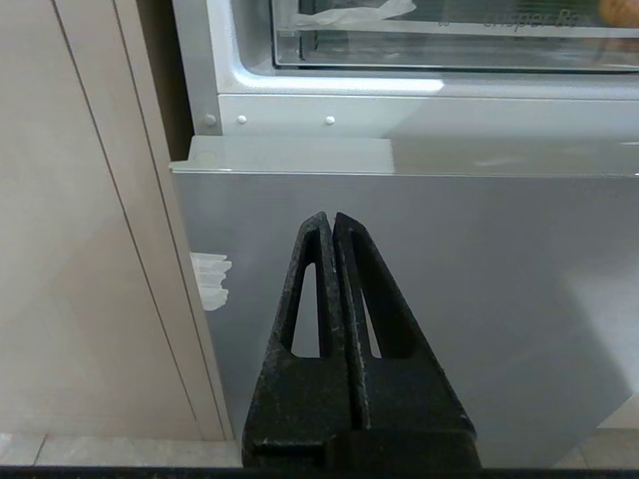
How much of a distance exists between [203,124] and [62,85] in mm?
136

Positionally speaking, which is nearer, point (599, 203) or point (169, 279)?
point (599, 203)

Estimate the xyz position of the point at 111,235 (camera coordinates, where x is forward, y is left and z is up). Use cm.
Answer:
(51.4, 25.5, 0.6)

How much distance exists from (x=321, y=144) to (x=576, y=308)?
1.092 feet

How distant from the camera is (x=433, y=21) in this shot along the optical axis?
1.205 feet

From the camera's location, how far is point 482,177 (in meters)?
0.355

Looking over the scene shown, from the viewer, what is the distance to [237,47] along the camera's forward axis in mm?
354

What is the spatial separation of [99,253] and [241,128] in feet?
0.925

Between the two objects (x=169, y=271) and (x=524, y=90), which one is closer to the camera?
(x=524, y=90)

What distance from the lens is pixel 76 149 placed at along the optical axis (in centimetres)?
43.3

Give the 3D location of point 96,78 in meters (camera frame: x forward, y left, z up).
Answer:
(0.380, 0.203, 0.147)

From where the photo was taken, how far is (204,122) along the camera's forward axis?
38.9 cm

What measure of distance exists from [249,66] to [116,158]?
0.180 meters

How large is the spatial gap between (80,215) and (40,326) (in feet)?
0.855

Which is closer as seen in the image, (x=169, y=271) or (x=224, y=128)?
(x=224, y=128)

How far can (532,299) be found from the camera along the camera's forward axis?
46.7 cm

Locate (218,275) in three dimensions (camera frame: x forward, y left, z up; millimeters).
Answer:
(429, 102, -35)

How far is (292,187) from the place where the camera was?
0.357 meters

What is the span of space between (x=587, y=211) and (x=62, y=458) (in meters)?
1.036

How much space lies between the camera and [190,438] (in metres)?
0.879

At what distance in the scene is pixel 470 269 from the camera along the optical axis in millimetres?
430
